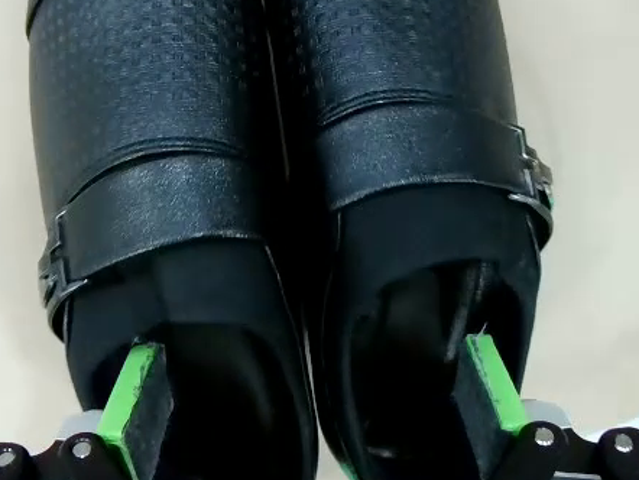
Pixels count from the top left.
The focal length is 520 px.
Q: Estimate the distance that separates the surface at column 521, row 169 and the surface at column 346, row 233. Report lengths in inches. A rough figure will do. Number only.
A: 2
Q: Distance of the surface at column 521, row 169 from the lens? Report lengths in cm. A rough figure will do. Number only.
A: 13
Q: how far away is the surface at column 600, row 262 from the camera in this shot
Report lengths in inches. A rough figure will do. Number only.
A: 10
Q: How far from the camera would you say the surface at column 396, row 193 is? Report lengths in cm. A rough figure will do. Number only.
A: 12
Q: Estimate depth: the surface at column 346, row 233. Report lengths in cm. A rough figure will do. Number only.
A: 12
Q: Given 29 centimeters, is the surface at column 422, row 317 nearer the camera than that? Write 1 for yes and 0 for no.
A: 1
